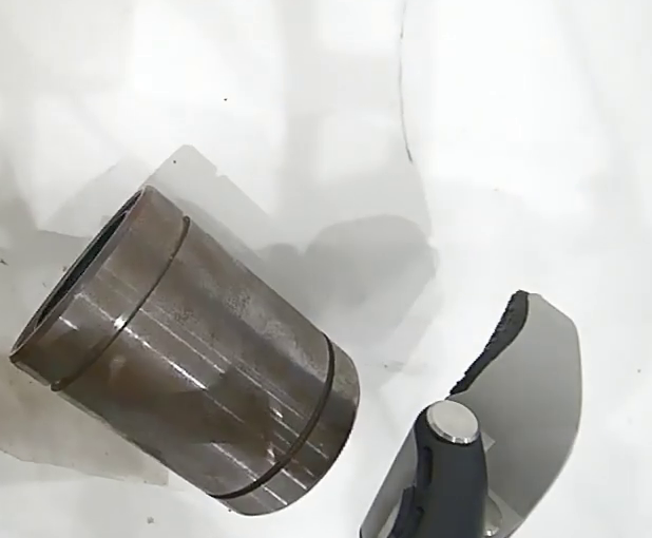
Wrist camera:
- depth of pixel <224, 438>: 10.8 cm
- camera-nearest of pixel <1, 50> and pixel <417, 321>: Pixel <1, 50>
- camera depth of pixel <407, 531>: 7.3 cm
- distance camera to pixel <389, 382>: 16.5 cm
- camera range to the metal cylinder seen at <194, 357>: 9.8 cm
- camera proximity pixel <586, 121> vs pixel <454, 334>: Pixel <586, 121>
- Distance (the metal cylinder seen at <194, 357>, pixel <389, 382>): 8.3 cm
